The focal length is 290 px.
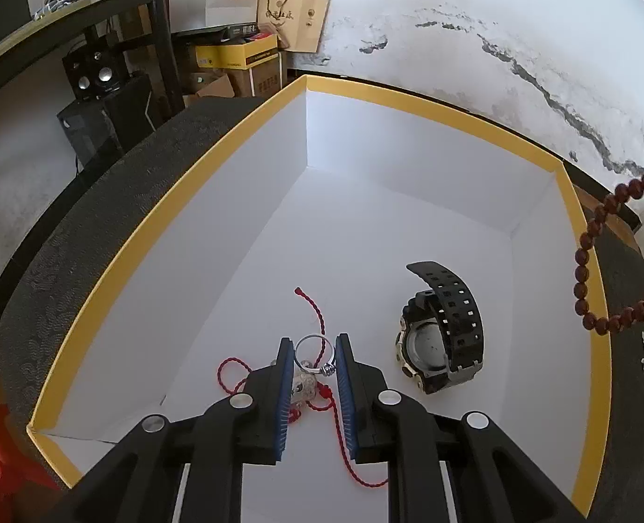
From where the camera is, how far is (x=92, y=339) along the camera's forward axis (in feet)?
0.308

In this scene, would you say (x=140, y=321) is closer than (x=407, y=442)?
No

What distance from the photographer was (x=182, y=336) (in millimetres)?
170

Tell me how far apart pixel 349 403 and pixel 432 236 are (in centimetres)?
20.5

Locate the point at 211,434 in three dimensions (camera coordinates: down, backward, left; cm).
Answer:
(4.4, -6.0, 2.8)

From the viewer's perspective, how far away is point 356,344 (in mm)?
193

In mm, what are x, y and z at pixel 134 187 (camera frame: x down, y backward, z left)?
(-91, -284, 223)

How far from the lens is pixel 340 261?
23.1 cm

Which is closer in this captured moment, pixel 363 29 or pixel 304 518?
pixel 304 518

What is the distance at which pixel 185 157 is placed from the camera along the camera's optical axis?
12.38 inches

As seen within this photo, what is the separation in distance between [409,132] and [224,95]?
3.271 feet

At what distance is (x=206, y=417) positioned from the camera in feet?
0.218

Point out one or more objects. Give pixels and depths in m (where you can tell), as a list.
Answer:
- dark patterned cloth (76, 270): 0.218 m
- red cord bracelet (324, 391)
- thin silver ring (313, 354)
- black wristwatch (441, 330)

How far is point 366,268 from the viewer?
0.229 m

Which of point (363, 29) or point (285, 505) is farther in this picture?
point (363, 29)

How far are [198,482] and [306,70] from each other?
1.739m

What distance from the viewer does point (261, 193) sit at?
0.726 feet

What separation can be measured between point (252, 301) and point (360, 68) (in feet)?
4.961
